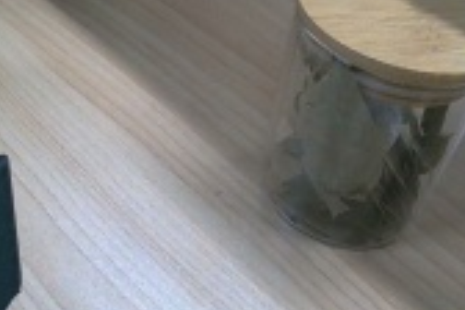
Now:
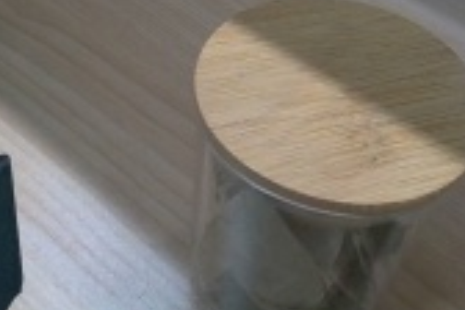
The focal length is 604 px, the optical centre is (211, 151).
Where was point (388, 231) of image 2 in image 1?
[442, 115]
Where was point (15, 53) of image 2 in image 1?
[111, 7]
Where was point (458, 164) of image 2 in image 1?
out of view
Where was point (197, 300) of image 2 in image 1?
[265, 201]
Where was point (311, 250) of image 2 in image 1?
[379, 124]
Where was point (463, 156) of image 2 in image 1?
out of view
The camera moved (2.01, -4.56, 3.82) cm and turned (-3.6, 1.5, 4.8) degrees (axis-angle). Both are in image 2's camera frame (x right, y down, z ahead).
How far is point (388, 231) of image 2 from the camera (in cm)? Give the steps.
Same point in image 1: (442, 115)
Lens distortion: small
With the camera's turn undone = (442, 115) rotated by (3.6, -1.5, -4.8) degrees = (420, 59)
Parallax in y = 59 − 231 = -172 px
Pixels from centre = 59 − 151 = -92 px
Depth = (focal length × move down − pixels from centre × move ahead) / parallax = (604 × (-4.56) − (-92) × 3.82) / (-172) = (-2754.24 − (-351.44)) / (-172) = -2402.8 / (-172) = 14.0 cm
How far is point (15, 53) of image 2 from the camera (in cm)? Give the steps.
Same point in image 1: (111, 7)
Lens distortion: small
With the camera's turn undone = (111, 7) rotated by (3.6, -1.5, -4.8) degrees = (79, -25)
Parallax in y = -25 − 53 = -78 px
Pixels from centre = -25 − 151 = -176 px
Depth = (focal length × move down − pixels from centre × move ahead) / parallax = (604 × (-4.56) − (-176) × 3.82) / (-78) = (-2754.24 − (-672.32)) / (-78) = -2081.92 / (-78) = 26.7 cm
